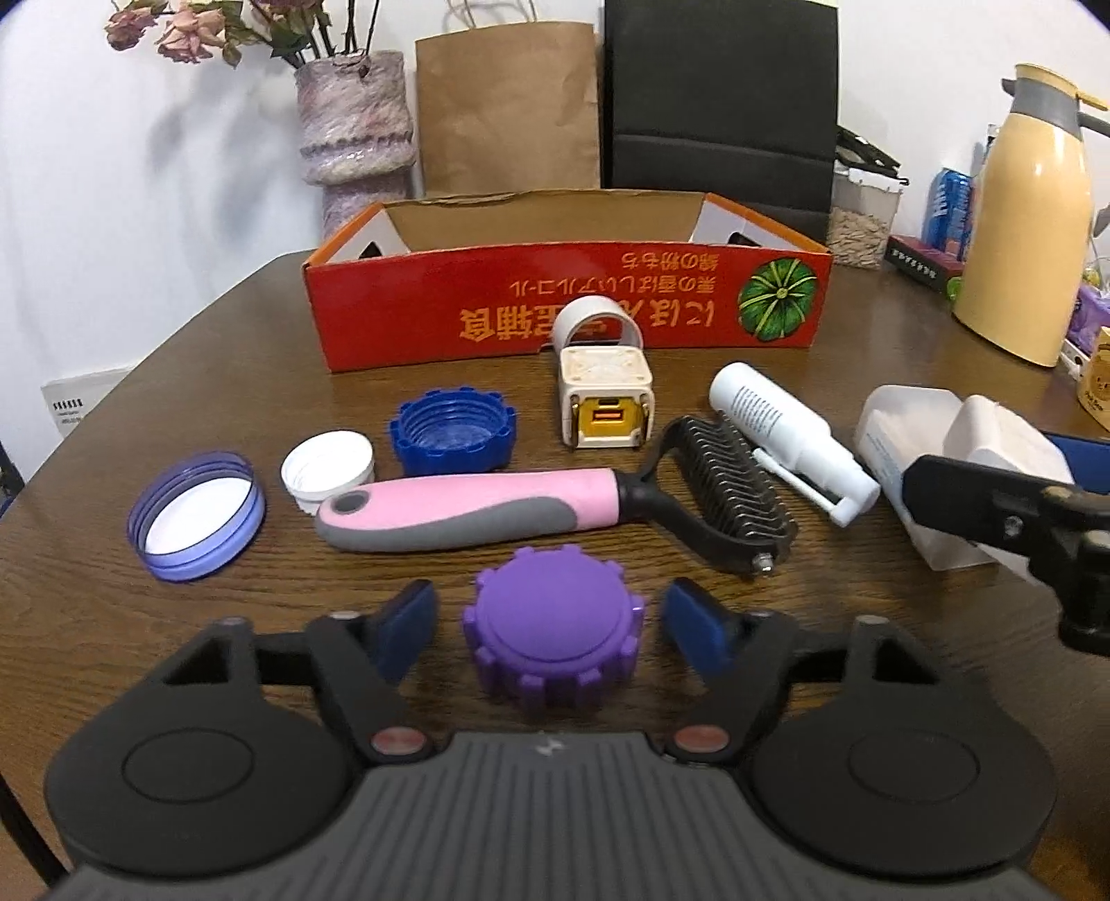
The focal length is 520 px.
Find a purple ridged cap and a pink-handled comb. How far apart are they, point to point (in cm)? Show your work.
Purple ridged cap: pixel (551, 635), depth ≈ 13.8 cm
Pink-handled comb: pixel (479, 509), depth ≈ 17.7 cm
Offset across the image ≈ 4.0 cm
Depth offset = 17.7 - 13.8 = 3.9 cm
Straight-line distance = √(offset across the image² + depth offset²) = √(4.0² + 3.9²) = 5.6 cm
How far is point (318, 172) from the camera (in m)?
0.452
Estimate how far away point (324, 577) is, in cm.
17.7
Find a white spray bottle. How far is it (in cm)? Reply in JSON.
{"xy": [784, 436], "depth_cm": 20.9}
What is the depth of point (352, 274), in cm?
26.0
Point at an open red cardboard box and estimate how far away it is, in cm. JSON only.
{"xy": [433, 297], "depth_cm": 27.6}
